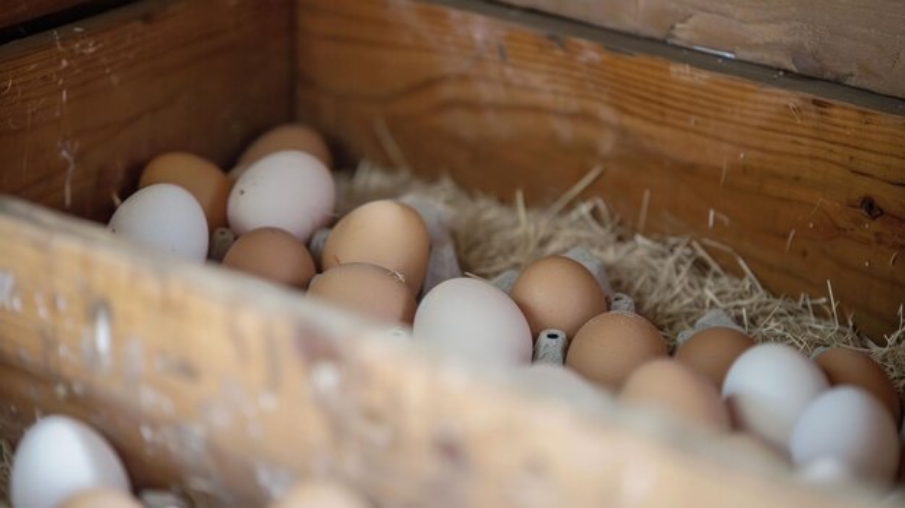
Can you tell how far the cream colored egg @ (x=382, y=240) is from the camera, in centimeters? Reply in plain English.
That's 88.5 centimetres.

